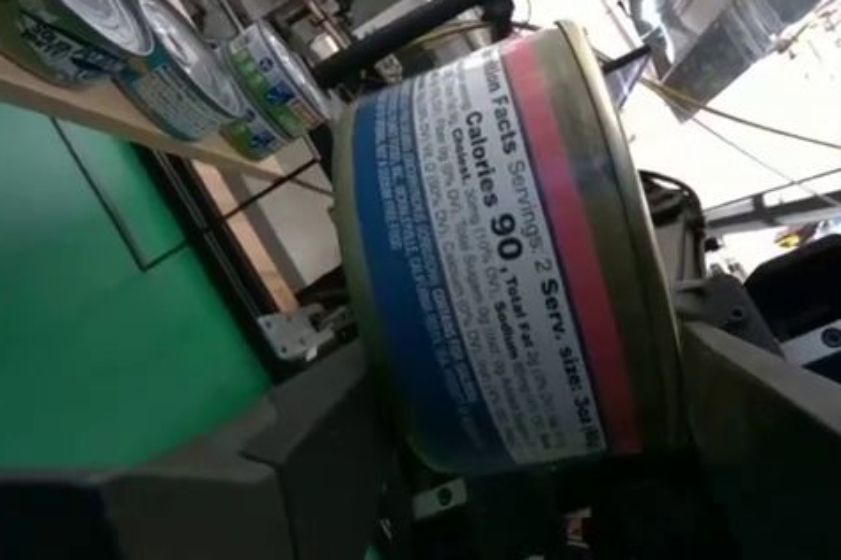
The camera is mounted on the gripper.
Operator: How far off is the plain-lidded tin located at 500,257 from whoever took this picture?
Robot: Approximately 0.082 m.
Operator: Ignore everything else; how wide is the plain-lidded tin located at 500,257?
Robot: Just about 0.045 m.
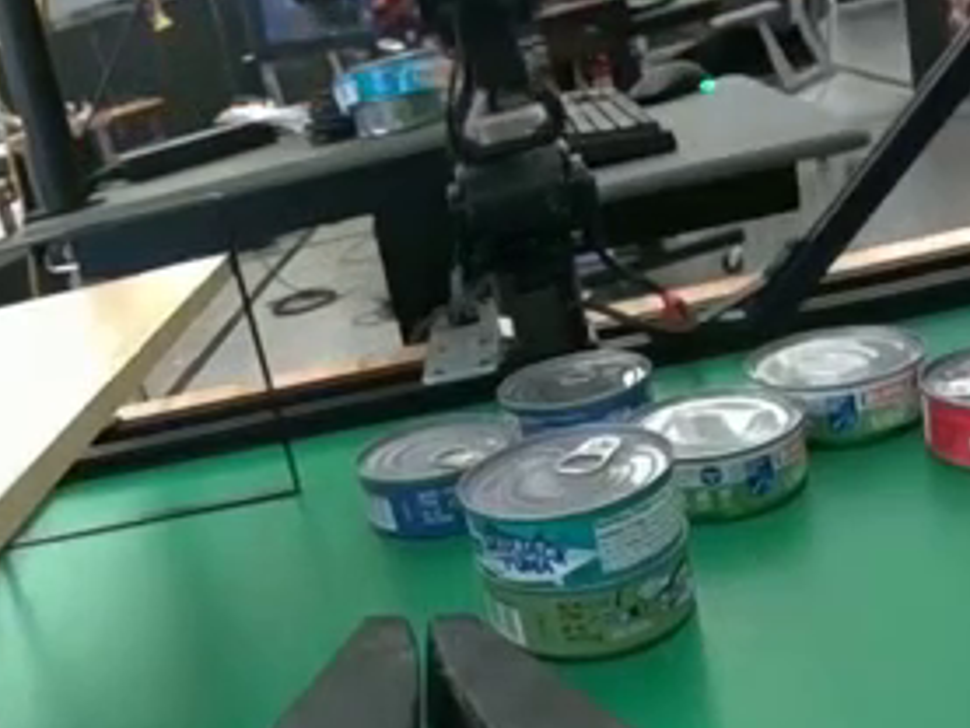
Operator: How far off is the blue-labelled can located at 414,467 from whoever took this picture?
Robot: Approximately 0.585 m.
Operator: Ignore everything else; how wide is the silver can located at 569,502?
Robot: Just about 0.076 m.
